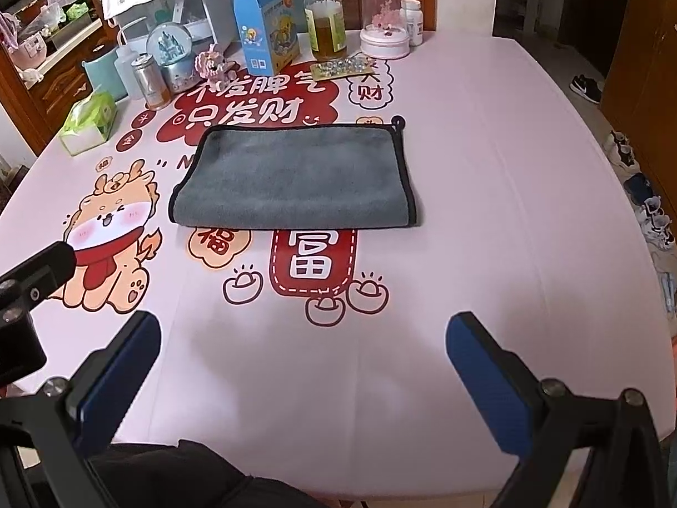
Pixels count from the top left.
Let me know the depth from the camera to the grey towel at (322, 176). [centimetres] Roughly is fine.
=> 43 centimetres
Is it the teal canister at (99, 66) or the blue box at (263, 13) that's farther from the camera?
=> the teal canister
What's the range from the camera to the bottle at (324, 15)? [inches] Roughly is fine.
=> 22 inches
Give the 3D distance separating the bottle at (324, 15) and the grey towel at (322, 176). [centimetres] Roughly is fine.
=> 36 centimetres
